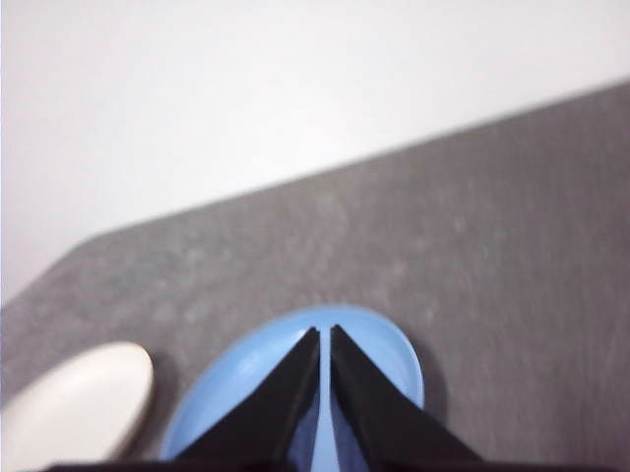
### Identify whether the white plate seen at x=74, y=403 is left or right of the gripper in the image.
left

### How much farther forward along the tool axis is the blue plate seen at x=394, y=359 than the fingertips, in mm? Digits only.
177

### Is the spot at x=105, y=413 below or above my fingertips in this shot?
below

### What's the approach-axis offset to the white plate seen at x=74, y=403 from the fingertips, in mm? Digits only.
260

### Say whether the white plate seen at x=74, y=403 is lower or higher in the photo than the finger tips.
lower

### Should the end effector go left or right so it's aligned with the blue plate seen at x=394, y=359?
right

